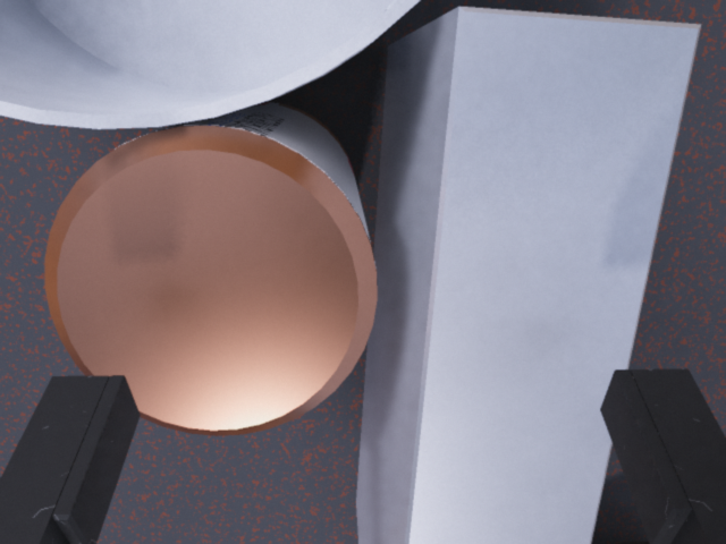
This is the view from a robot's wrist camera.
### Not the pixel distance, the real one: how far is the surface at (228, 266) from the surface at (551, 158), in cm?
6.3 centimetres.

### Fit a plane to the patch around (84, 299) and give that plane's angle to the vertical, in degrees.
90 deg.

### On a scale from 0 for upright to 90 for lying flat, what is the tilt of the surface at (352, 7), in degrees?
90 deg.

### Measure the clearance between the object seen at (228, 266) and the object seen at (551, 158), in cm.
0.9 centimetres.

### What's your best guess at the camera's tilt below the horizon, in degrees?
72 deg.

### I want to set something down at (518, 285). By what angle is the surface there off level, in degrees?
0 deg.

